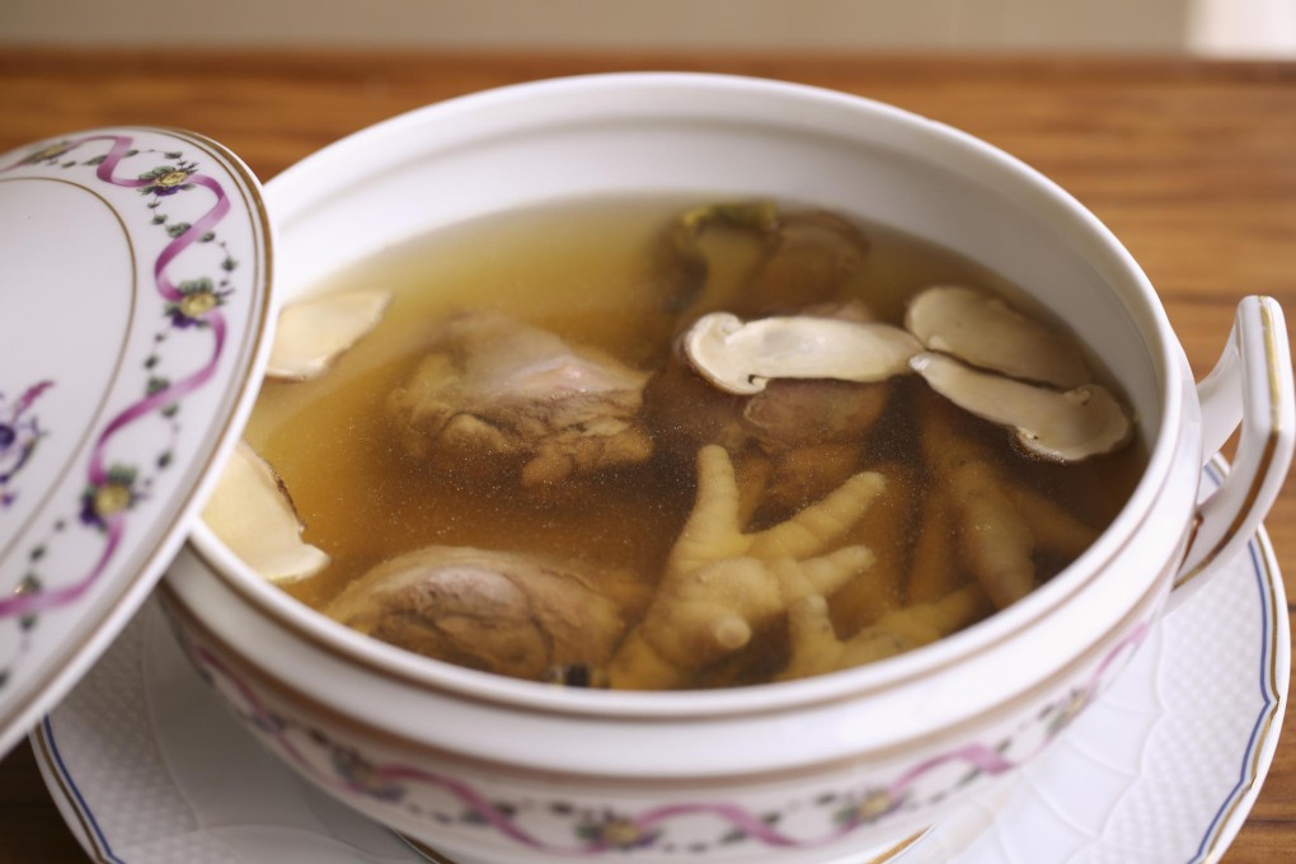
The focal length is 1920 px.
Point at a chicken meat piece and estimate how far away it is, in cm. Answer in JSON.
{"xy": [484, 613], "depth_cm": 35.9}
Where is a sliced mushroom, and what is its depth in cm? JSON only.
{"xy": [794, 351], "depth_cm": 42.5}
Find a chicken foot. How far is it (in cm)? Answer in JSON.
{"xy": [737, 577], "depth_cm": 37.2}
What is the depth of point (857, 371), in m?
0.422
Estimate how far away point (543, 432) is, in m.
0.409
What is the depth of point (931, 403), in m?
0.416
